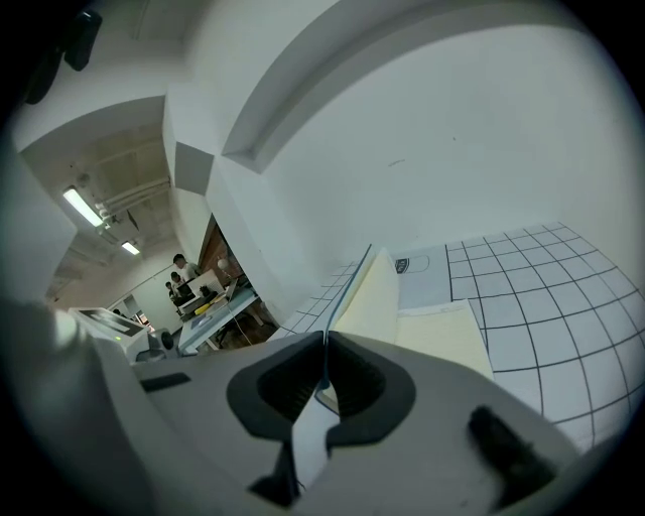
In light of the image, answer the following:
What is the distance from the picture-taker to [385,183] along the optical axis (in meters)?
0.428

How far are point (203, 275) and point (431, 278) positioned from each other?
6.563 ft

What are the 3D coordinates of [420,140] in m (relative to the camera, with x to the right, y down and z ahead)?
(0.261, -0.316, 0.313)

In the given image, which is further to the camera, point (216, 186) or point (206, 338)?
point (206, 338)

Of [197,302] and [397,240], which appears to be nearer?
[397,240]

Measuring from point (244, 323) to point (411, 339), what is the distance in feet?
9.323

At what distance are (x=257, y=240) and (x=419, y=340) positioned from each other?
0.677 meters

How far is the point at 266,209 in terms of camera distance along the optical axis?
0.707 meters

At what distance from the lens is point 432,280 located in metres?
0.303

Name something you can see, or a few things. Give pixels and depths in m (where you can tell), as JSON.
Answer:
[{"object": "cream pages", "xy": [443, 338], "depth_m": 0.171}, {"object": "cover", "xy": [348, 291]}]

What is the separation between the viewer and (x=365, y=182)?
462 millimetres

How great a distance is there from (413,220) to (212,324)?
3.975 feet

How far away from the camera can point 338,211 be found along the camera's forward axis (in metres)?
0.570

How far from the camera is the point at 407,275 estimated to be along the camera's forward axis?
370 mm

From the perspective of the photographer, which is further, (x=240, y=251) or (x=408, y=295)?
(x=240, y=251)

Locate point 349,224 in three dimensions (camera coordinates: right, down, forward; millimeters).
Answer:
(94, -125, 571)

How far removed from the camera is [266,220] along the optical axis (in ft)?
2.298

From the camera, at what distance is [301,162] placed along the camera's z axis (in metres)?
0.552
